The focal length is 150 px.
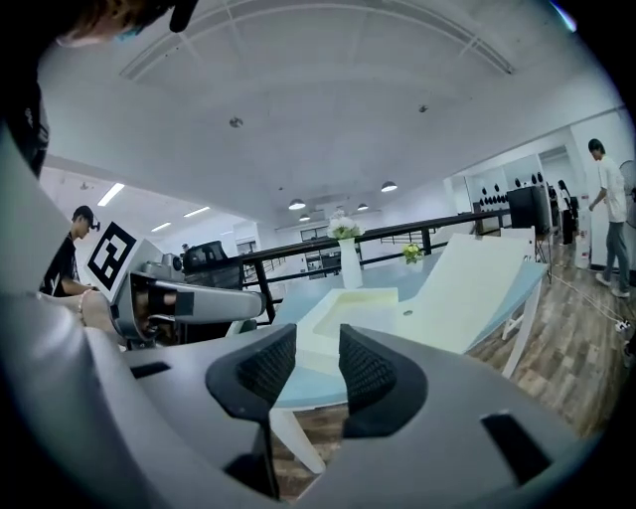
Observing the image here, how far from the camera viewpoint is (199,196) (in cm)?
237.2

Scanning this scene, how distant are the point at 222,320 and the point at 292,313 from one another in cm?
48.3

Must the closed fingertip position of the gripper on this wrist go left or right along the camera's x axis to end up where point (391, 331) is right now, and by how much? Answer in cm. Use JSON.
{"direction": "right", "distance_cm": 19.0}

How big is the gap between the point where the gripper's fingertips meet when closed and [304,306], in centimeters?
52.0

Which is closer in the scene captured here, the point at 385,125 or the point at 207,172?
the point at 207,172

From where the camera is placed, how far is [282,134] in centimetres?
262.0

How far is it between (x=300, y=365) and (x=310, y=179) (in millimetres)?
4899

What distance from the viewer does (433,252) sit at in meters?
1.134

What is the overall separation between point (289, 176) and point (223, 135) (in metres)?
2.159

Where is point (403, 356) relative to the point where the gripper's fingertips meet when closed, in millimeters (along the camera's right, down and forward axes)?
(48, -3, -50)

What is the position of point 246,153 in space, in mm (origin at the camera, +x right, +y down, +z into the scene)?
(-1588, -2173, 2821)

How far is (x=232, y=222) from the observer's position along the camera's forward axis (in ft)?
16.823

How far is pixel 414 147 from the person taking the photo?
3381 mm

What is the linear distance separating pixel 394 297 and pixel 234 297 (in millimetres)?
500

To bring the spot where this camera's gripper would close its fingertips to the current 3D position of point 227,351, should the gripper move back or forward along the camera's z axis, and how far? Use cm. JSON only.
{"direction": "back", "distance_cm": 5.4}

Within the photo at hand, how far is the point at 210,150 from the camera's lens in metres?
2.171

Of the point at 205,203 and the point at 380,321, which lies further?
the point at 205,203

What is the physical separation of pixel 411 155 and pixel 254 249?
20.451ft

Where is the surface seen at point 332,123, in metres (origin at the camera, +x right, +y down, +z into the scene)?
(0.301, -2.667, 2.584)

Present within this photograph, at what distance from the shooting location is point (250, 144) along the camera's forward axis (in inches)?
102.85

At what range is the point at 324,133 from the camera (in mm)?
2831

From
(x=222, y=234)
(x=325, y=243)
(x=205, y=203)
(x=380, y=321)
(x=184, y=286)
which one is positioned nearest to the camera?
(x=184, y=286)

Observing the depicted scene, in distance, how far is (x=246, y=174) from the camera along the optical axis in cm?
343.5

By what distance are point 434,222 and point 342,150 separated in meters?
3.369

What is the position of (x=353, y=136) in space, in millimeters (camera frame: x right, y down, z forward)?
(843, -2736, 3036)

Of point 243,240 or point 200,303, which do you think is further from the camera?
point 243,240

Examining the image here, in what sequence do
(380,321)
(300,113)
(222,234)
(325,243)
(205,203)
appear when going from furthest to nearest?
(222,234), (205,203), (300,113), (325,243), (380,321)
